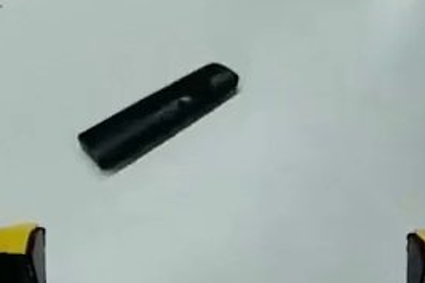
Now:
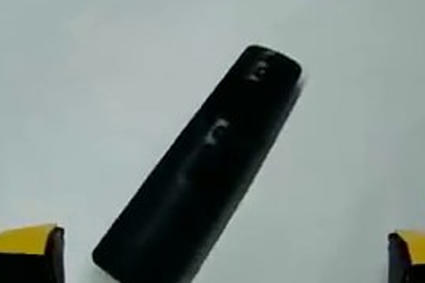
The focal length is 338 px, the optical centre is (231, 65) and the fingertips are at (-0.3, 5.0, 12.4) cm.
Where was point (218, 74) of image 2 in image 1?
[188, 71]
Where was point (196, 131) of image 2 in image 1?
[161, 100]
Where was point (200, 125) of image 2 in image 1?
[168, 96]
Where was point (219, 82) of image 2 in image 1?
[187, 75]
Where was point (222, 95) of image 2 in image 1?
[188, 84]
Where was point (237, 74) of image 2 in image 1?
[201, 76]
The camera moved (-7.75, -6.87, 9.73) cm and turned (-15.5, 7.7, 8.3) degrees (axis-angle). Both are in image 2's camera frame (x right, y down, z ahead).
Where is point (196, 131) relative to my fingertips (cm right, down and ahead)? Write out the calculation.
In image 1: (161, 100)
Lens distortion: small
Corrected for the turn = (161, 100) rotated by (15.5, -7.7, -8.3) degrees = (111, 21)
Shift in y = 21 - 131 = -110 px
Pixels from centre = 21 - 65 = -44 px
Depth = (focal length * move down - pixels from centre * move ahead) / shift = (338 * (-6.87) - (-44) * 9.73) / (-110) = (-2322.06 - (-428.12)) / (-110) = -1893.94 / (-110) = 17.2 cm
Right of the camera = (x - centre x) * depth / focal length = (196 - 231) * 17.2 / 338 = -1.8 cm
Down from the camera = (y - centre y) * depth / focal length = (131 - 65) * 17.2 / 338 = 3.4 cm
Offset = (right, down, depth) - fingertips = (-1.8, 3.4, 17.2) - (-0.3, 5.0, 12.4) = (-1.5, -1.6, 4.8) cm
Would the fingertips close on that exact spot? no
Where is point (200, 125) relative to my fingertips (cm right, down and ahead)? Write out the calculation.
In image 1: (168, 96)
Lens distortion: small
Corrected for the turn = (168, 96) rotated by (15.5, -7.7, -8.3) degrees = (117, 16)
Shift in y = 16 - 125 = -109 px
Pixels from centre = 16 - 65 = -49 px
Depth = (focal length * move down - pixels from centre * move ahead) / shift = (338 * (-6.87) - (-49) * 9.73) / (-109) = (-2322.06 - (-476.77)) / (-109) = -1845.29 / (-109) = 16.9 cm
Right of the camera = (x - centre x) * depth / focal length = (200 - 231) * 16.9 / 338 = -1.5 cm
Down from the camera = (y - centre y) * depth / focal length = (125 - 65) * 16.9 / 338 = 3.0 cm
Offset = (right, down, depth) - fingertips = (-1.5, 3.0, 16.9) - (-0.3, 5.0, 12.4) = (-1.2, -2.0, 4.5) cm
Would the fingertips close on that exact spot? no
